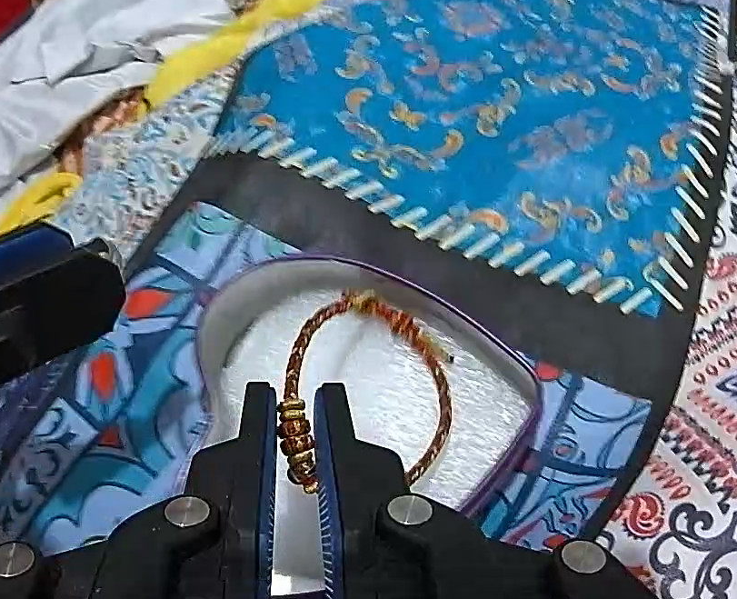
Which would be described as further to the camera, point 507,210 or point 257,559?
point 507,210

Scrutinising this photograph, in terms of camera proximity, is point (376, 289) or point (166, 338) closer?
point (376, 289)

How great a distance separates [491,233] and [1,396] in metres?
0.215

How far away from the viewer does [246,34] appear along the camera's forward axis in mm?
393

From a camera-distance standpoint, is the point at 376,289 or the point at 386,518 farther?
the point at 376,289

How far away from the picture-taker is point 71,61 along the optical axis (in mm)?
571

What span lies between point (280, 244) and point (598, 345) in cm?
11.9

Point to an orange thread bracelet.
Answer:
[438, 381]

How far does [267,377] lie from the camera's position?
16.2cm

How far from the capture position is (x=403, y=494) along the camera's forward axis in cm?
9.0

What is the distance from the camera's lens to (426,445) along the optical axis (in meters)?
0.143

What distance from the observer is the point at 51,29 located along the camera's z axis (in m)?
0.622

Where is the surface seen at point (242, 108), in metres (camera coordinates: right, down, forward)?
(-0.058, -0.090, 0.248)

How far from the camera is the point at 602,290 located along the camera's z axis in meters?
0.184

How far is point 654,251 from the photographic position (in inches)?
7.33

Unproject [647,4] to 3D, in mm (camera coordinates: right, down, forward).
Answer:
(185, -180, 289)

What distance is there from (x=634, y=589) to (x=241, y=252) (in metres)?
0.175

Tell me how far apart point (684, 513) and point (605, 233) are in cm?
11.0
